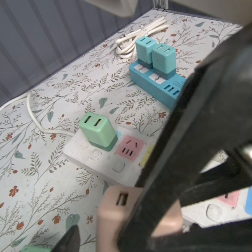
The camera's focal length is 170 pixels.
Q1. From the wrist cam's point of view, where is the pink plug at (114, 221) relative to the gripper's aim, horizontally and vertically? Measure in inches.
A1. 0.3 inches left, 0.8 inches up

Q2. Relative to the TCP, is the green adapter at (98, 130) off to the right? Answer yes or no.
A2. no

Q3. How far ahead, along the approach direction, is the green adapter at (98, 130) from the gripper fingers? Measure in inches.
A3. 5.4 inches

